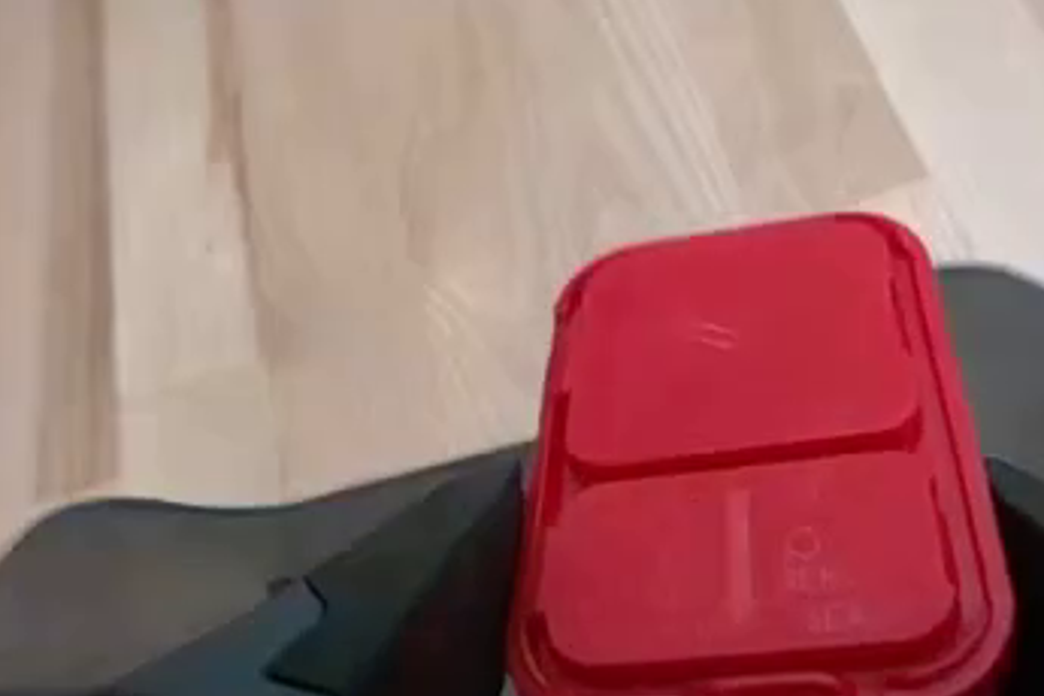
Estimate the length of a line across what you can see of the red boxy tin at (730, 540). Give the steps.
Physical size ≈ 4.2 cm
Opposite edges: (525, 540), (997, 540)
Size in the image = 997 − 525 = 472 px
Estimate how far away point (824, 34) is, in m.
0.28
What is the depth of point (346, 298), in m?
0.28
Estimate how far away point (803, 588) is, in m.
0.08
